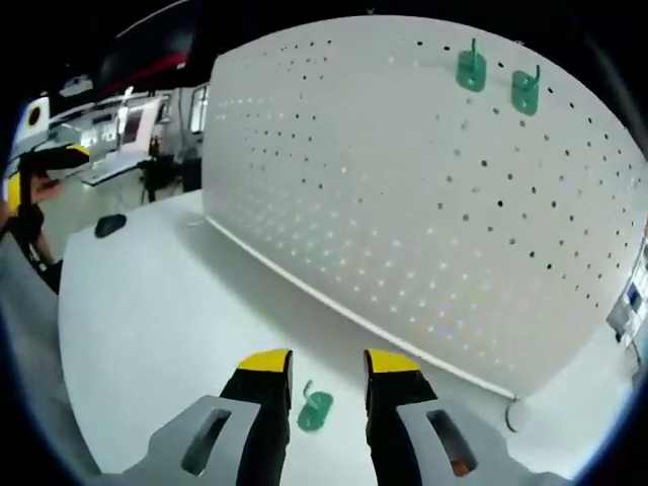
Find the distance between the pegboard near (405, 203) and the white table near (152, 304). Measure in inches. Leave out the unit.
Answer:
13.1
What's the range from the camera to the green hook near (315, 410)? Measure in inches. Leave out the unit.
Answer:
6.1
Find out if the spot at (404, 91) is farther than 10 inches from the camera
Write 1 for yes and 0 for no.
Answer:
0
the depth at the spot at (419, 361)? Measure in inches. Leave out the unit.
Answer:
8.8
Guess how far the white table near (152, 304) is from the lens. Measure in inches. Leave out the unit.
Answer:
8.3
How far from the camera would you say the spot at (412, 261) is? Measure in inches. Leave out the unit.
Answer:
8.0
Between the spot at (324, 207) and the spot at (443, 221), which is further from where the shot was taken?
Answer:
spot at (324, 207)
